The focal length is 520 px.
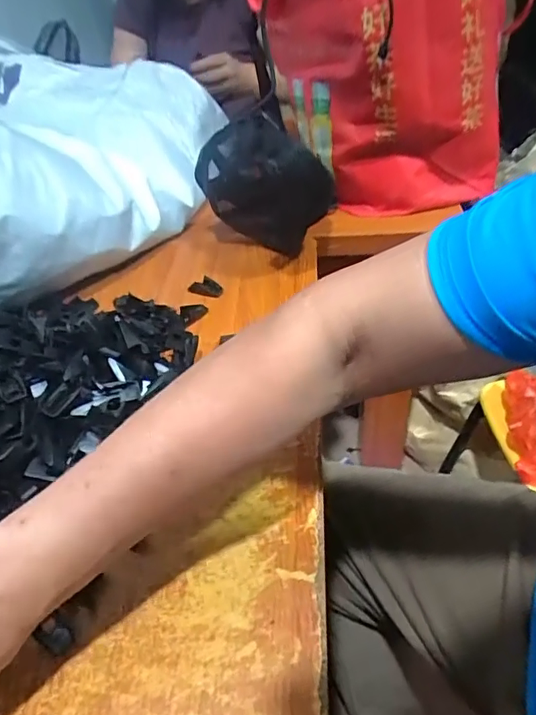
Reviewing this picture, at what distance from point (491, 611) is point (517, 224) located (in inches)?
13.44

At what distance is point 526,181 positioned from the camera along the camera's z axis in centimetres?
25.3

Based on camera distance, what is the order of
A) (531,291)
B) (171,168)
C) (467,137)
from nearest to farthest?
(531,291) → (467,137) → (171,168)

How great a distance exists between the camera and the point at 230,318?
0.594 m

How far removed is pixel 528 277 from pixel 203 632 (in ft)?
0.914

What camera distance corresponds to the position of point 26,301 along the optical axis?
0.554m

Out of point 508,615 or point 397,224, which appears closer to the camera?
point 508,615

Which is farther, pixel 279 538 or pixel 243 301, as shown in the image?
pixel 243 301

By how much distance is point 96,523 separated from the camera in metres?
0.278

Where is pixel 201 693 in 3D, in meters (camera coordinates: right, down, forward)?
(-0.039, 0.196, 0.302)

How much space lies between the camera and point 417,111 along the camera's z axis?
0.627 meters

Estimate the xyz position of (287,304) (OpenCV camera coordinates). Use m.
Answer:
(0.012, -0.032, 0.315)

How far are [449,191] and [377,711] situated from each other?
654 mm

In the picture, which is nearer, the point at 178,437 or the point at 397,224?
the point at 178,437

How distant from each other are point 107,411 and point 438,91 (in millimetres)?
538

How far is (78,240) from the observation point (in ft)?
1.828

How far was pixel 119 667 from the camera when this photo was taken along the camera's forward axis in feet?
1.034

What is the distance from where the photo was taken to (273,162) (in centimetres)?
51.4

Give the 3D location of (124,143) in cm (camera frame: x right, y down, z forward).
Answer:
(-22.3, -33.3, 80.7)

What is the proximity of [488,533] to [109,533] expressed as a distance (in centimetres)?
35.9

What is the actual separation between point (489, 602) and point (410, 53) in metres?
0.570

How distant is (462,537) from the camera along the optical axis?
48.7 cm

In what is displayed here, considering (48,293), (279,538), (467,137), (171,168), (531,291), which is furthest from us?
(171,168)
